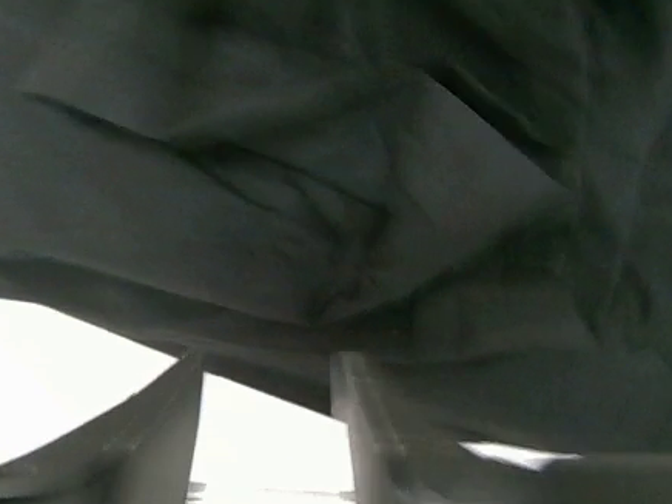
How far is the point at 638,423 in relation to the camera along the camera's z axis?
27.8cm

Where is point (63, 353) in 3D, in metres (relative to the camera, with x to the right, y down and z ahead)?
(-0.156, 0.058, 0.333)

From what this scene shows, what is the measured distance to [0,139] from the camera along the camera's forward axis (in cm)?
29.3

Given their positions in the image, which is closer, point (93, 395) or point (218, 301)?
point (218, 301)

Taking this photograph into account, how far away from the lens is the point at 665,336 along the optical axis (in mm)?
263

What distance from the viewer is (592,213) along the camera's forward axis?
0.846ft

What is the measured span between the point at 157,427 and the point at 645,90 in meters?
0.227

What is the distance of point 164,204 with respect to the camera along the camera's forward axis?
0.278 metres

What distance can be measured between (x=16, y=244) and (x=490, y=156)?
24.0 centimetres

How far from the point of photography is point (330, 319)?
28.6 cm

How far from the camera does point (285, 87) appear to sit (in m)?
0.256

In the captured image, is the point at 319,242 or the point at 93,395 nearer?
the point at 319,242

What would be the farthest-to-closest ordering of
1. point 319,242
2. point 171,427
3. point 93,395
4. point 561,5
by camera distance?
point 93,395 → point 319,242 → point 561,5 → point 171,427

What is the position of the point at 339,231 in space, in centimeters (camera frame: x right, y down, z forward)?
(0.1, -0.9, 27.2)

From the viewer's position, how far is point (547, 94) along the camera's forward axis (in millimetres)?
244

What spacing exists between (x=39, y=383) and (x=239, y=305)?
0.493 ft

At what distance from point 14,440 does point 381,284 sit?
0.840ft
